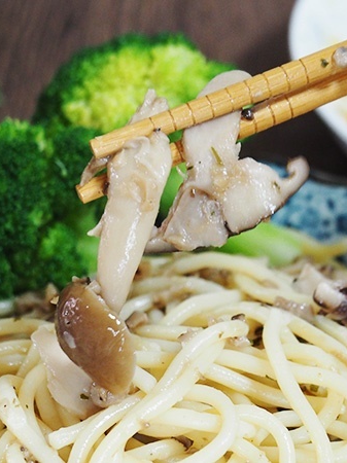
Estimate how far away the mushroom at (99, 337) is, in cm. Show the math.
Opposite edges: (58, 295), (131, 383)
True size ≈ 2.7 cm
Size in the image = √((131 − 58)² + (383 − 295)²) = 114 px
Focal length ≈ 1750 px
Distance from the camera = focal length × true size / size in the image = 1750 × 2.7 / 114 = 41.4 cm
